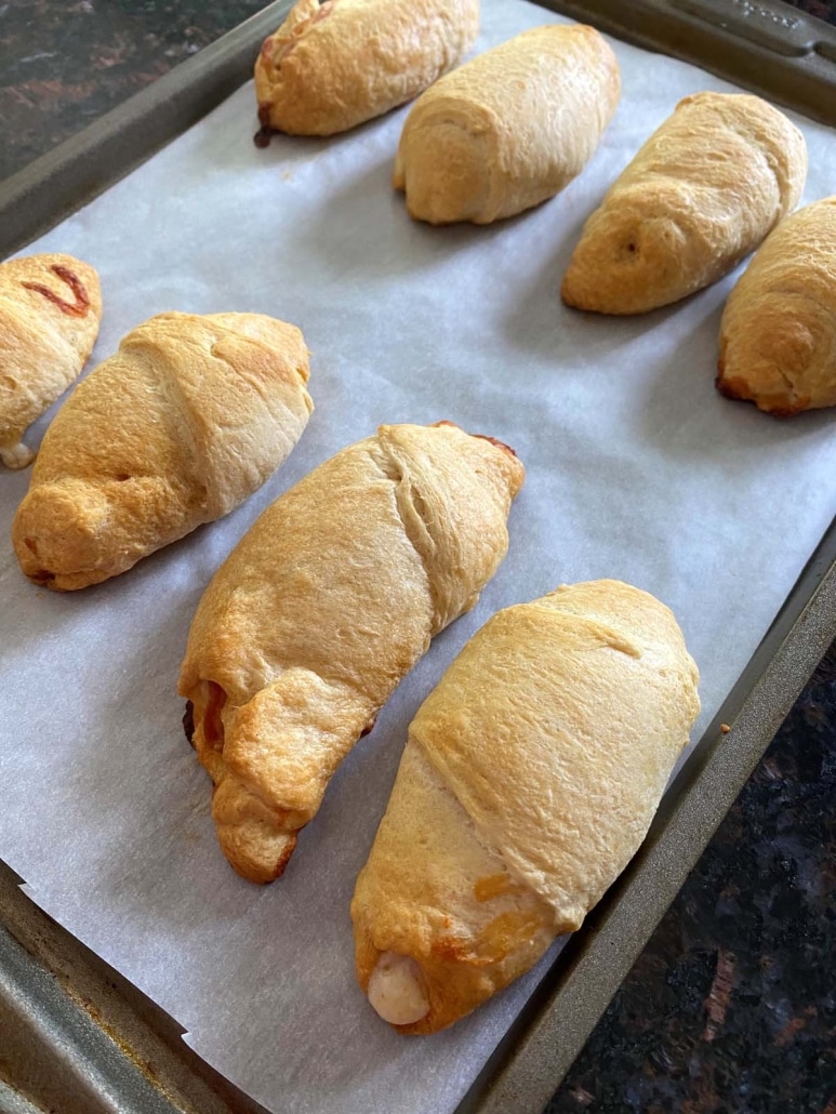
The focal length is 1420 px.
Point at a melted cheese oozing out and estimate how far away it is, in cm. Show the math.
Location: (398, 990)
Edges: (386, 952), (409, 1024)
Size in pixels = √((409 - 386)² + (1024 - 952)²) = 76 px
Actual size ≈ 1.6 cm
Depth = focal length × actual size / size in pixels = 1420 × 1.6 / 76 = 29.9 cm
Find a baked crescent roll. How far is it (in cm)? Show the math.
Location: (333, 621)
Edges: (213, 814), (453, 427)
Size in pixels = √((453 - 213)² + (814 - 427)²) = 455 px
Actual size ≈ 10.4 cm
Depth = focal length × actual size / size in pixels = 1420 × 10.4 / 455 = 32.5 cm
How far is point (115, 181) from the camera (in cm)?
43.3
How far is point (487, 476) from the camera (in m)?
0.356
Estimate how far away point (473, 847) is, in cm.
29.5
